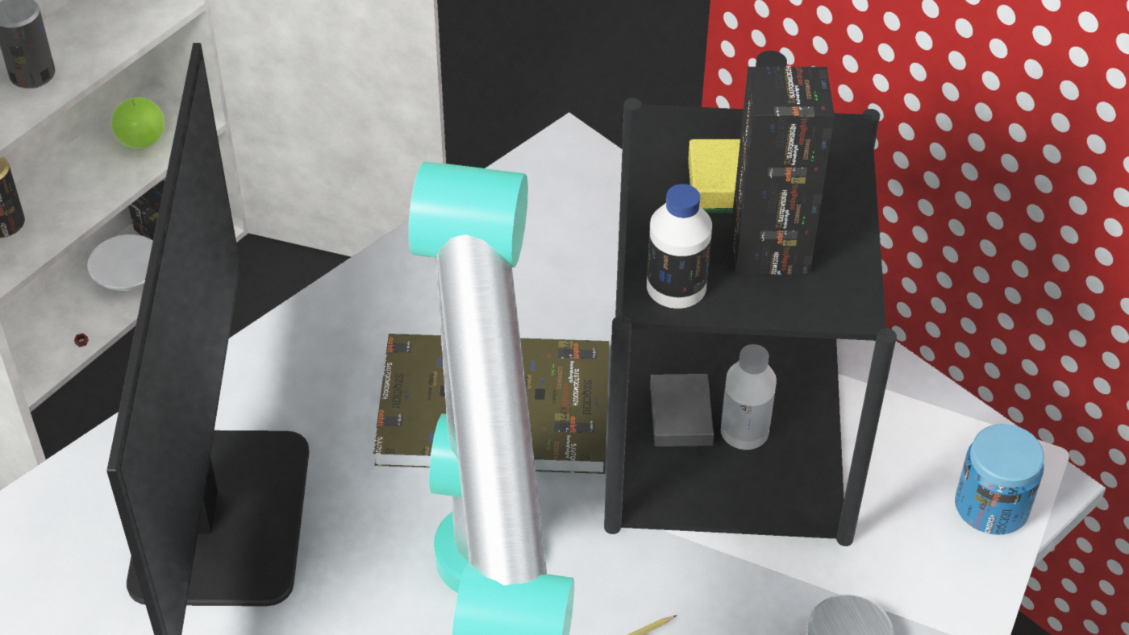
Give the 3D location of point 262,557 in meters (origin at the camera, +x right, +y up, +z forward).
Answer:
(-0.310, -0.246, 1.963)

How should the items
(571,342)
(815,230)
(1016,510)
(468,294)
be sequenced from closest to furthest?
(468,294), (815,230), (1016,510), (571,342)

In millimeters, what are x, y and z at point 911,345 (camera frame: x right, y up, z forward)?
(477, -38, 2626)

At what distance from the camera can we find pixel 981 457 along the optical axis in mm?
1944

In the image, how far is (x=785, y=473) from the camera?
2.04m

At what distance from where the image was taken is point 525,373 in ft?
6.93

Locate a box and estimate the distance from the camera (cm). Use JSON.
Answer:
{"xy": [781, 168], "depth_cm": 169.2}

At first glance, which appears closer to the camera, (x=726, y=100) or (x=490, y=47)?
(x=726, y=100)

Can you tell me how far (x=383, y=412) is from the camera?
6.802ft

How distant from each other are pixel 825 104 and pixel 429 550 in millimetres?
651

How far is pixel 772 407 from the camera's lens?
2.10m

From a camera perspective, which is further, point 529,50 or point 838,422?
point 529,50

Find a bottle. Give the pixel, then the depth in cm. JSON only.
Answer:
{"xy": [679, 249], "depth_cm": 170.9}

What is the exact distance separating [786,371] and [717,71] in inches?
24.60

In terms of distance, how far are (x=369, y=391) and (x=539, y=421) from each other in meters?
0.20

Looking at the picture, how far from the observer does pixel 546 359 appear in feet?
6.97

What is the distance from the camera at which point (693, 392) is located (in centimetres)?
208.7

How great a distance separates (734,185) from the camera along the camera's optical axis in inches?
72.03

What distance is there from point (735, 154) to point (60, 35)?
4.454 ft
